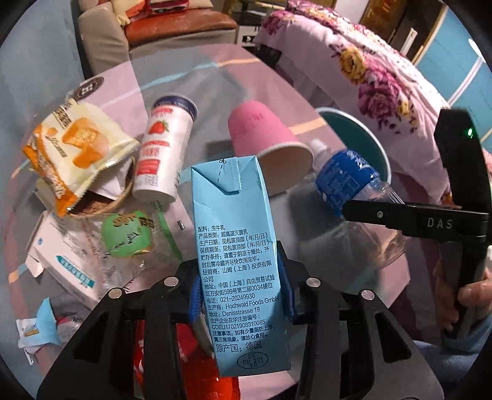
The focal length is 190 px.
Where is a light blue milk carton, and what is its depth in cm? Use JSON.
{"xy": [237, 234], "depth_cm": 8.8}
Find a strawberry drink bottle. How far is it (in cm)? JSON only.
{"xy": [163, 148], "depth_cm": 15.5}
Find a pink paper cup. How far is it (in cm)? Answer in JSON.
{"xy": [264, 135], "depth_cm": 14.5}
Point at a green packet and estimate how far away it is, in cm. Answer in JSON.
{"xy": [128, 234], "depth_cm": 12.2}
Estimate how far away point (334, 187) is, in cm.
16.1
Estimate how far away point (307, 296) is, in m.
0.070
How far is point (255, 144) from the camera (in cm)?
14.5
